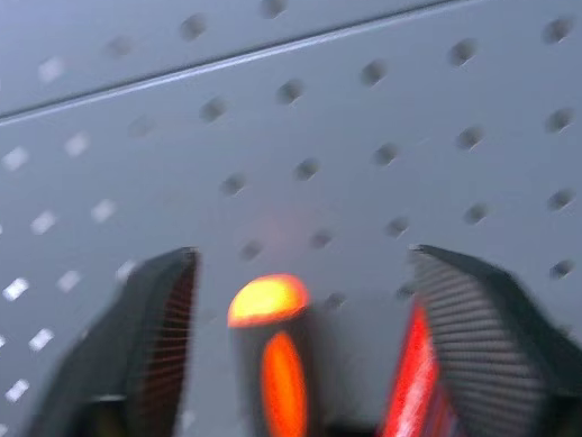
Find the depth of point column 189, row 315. 8.7 centimetres
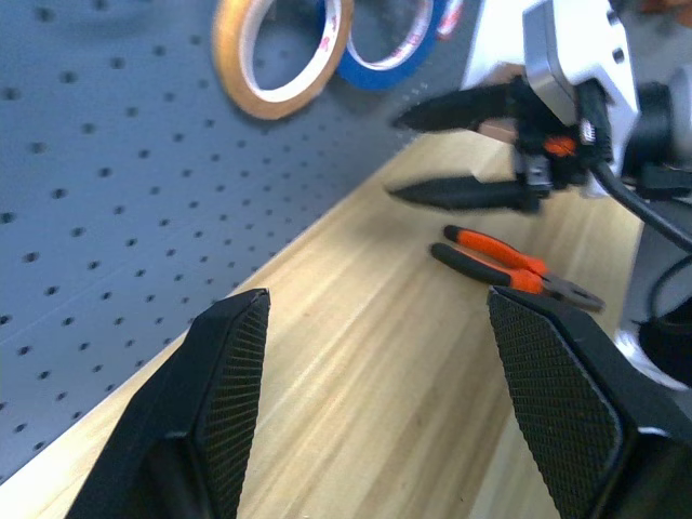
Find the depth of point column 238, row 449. 7.5 centimetres
